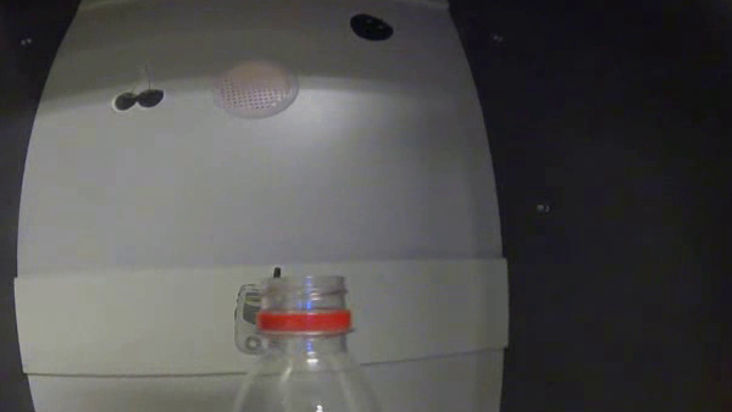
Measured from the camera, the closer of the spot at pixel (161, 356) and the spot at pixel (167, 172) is the spot at pixel (161, 356).
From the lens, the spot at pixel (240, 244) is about 24.1 centimeters away.
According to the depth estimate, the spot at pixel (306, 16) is 31.6 centimeters from the camera.
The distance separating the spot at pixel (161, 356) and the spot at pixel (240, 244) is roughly 9.8 centimeters.
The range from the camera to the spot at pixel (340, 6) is 33.0 centimeters.
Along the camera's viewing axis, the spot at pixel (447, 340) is 25.8 centimeters out.
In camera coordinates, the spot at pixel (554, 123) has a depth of 25.1 centimeters.
